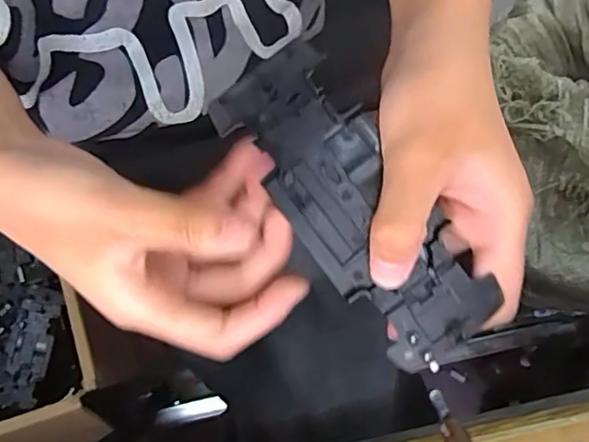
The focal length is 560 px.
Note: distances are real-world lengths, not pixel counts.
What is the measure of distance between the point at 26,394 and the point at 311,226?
0.606m

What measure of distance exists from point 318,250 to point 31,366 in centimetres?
59.8

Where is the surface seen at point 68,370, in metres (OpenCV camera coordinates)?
(-0.298, 0.197, 0.742)

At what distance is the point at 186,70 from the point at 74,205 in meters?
0.162

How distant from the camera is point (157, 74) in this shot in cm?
33.7

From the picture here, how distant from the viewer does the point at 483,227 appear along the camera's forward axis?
8.03 inches

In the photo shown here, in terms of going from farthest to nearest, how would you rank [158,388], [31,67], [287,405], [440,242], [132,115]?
[158,388]
[287,405]
[132,115]
[31,67]
[440,242]

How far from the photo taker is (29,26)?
0.969ft

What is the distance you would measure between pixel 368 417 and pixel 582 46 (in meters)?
0.353

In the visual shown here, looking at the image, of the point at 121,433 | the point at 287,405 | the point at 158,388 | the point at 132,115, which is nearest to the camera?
the point at 132,115

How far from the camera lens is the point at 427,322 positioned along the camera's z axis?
204mm

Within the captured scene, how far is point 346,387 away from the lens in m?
0.409

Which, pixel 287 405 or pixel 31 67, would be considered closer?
pixel 31 67

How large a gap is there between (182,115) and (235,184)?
4.96 inches

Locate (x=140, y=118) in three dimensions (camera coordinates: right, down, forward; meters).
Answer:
(-0.095, -0.064, 0.348)

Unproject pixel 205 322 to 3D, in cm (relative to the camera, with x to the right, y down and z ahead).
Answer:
(-3.5, 4.0, 22.2)

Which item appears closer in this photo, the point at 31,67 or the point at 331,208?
the point at 331,208

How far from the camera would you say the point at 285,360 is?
399mm

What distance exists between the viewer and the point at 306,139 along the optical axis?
21.3cm

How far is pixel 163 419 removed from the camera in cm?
77.6

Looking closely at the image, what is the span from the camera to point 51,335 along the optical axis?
2.270 ft

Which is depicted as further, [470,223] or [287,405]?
[287,405]

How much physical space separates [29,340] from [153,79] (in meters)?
0.482
